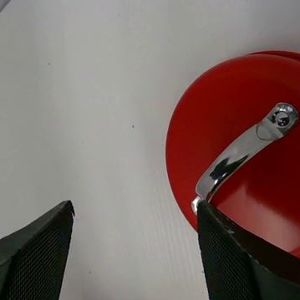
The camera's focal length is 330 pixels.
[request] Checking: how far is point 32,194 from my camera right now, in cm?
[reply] 40.1 cm
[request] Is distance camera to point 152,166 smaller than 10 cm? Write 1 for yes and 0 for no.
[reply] 0
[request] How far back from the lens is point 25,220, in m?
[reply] 0.431 m
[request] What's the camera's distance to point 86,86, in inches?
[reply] 11.1 in
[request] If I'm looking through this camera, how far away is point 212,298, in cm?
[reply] 11.7 cm
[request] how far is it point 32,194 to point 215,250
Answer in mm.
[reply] 334 mm
